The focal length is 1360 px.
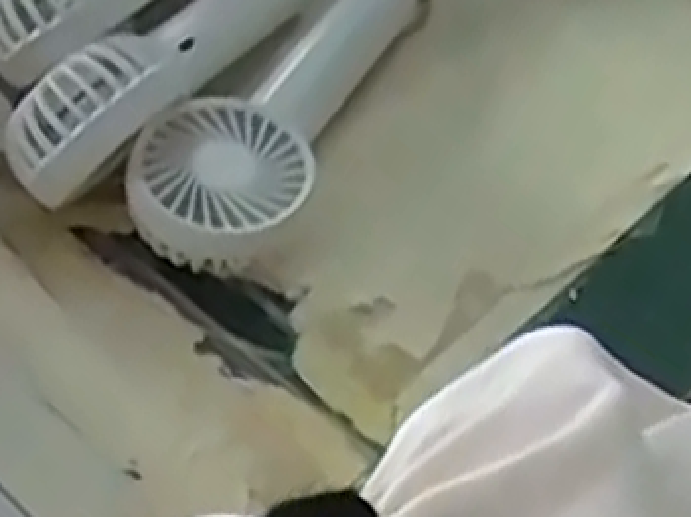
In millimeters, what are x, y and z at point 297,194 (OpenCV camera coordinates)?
(-15, -20, 423)

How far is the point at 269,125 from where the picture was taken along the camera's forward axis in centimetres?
43.7

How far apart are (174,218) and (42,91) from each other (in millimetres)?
53

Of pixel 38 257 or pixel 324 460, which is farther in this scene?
pixel 38 257

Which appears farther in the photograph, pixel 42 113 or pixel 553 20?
pixel 553 20

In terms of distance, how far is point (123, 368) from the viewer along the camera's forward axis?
0.411 meters

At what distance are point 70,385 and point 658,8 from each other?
26.7cm

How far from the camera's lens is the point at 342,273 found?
43.5 centimetres

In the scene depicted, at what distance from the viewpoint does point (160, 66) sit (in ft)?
1.422

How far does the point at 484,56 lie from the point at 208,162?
0.133 meters

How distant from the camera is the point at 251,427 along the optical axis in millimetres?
401

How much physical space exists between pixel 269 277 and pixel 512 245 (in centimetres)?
7.9

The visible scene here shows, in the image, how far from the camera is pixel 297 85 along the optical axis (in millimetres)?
450

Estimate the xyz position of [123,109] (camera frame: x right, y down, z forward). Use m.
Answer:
(-0.068, -0.046, 0.421)

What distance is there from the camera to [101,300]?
42.5 cm

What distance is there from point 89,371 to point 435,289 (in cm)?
11.0

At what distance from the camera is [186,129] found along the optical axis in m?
0.428

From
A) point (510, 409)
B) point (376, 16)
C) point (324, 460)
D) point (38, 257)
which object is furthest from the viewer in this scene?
point (376, 16)

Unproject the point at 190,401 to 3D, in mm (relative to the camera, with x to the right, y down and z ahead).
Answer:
(-46, 42, 406)

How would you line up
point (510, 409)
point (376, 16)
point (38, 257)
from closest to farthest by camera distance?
1. point (510, 409)
2. point (38, 257)
3. point (376, 16)

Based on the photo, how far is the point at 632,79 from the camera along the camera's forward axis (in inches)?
19.27

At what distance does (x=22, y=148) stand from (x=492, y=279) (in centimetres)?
15.1

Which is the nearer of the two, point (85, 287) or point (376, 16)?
point (85, 287)
